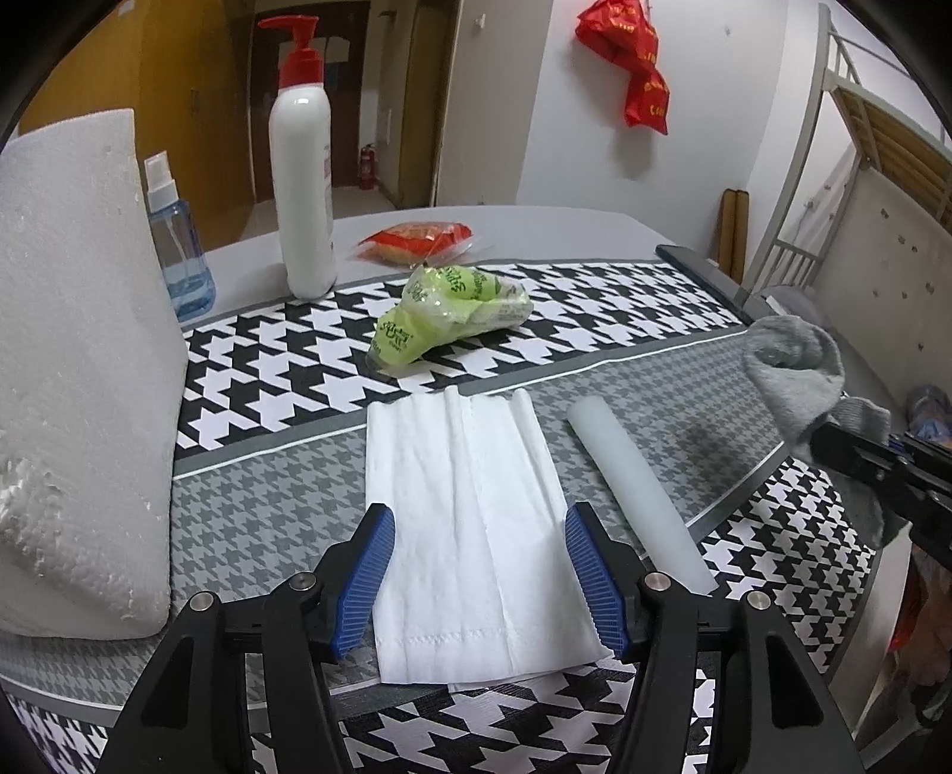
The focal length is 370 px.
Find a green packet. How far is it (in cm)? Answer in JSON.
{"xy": [453, 310], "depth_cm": 17.0}
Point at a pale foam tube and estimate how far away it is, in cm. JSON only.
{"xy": [637, 489], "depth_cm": 14.4}
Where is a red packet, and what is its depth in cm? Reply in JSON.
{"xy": [417, 236], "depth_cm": 25.7}
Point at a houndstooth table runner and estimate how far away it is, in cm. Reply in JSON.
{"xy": [268, 381], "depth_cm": 17.3}
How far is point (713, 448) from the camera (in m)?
0.18
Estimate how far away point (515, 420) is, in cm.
16.5
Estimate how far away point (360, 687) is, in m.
0.09
